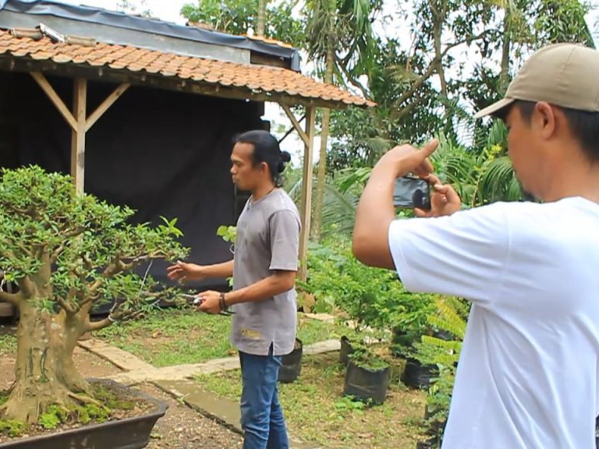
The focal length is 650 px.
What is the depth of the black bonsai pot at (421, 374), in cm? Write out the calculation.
Endpoints: (404, 365), (437, 374)
True span ≈ 29.2 cm
Span in pixels = sqrt((437 - 404)^2 + (374 - 365)^2) = 34 px
Depth = focal length * true span / span in pixels = 650 * 29.2 / 34 = 558.2 cm
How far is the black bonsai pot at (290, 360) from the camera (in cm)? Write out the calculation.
Endpoints: (296, 339), (288, 383)
True span ≈ 38.4 cm
Span in pixels = sqrt((296 - 288)^2 + (383 - 339)^2) = 45 px
Depth = focal length * true span / span in pixels = 650 * 38.4 / 45 = 554.7 cm
